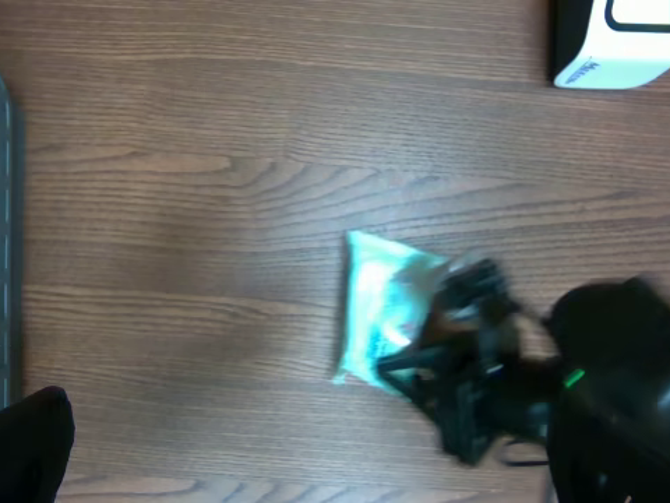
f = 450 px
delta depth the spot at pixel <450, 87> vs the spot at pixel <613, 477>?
34.8cm

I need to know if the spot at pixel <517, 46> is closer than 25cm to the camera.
no

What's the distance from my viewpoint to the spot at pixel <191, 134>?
39.2cm

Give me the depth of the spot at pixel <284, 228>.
40.0cm

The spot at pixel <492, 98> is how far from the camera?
42.4cm

